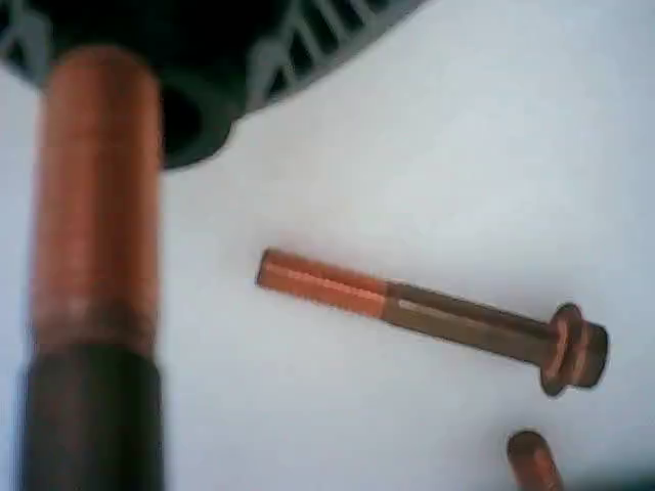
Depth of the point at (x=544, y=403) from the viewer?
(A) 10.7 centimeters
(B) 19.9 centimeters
(B) 19.9 centimeters
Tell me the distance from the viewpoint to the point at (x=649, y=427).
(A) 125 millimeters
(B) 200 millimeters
(B) 200 millimeters
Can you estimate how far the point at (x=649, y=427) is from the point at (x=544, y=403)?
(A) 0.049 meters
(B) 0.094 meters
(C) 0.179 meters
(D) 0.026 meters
(A) 0.049 meters
